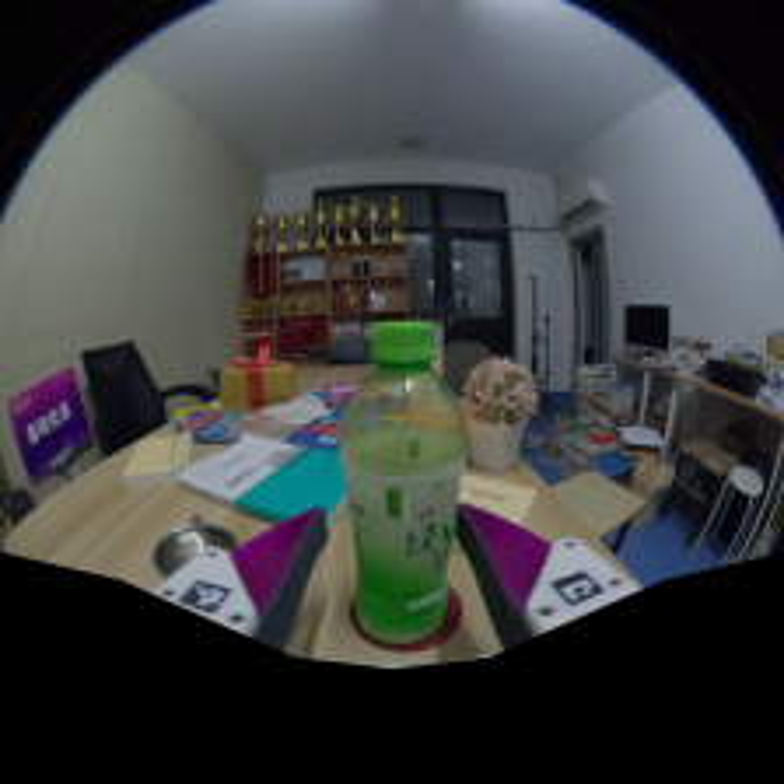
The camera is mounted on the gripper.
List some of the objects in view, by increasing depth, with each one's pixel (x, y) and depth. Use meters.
1. green plastic bottle: [404, 442], 0.107 m
2. dark red coaster: [449, 624], 0.175 m
3. metal ashtray: [183, 544], 0.182 m
4. cream book: [509, 502], 0.321 m
5. white book: [229, 474], 0.378 m
6. teal book: [313, 477], 0.386 m
7. cream book: [155, 460], 0.390 m
8. pink flower potted plant: [498, 397], 0.400 m
9. gold gift box: [236, 383], 0.702 m

